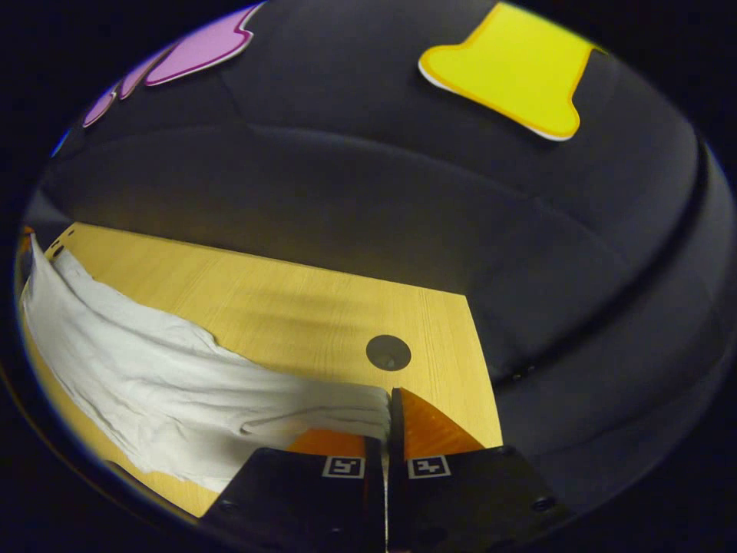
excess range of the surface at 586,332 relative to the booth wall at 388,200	7.5 cm
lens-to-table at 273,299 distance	30.4 cm
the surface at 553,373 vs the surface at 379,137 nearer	The surface at 379,137
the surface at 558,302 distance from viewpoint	34.5 cm
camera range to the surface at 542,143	15.7 cm
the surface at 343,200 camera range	24.0 cm
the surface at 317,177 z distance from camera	21.8 cm
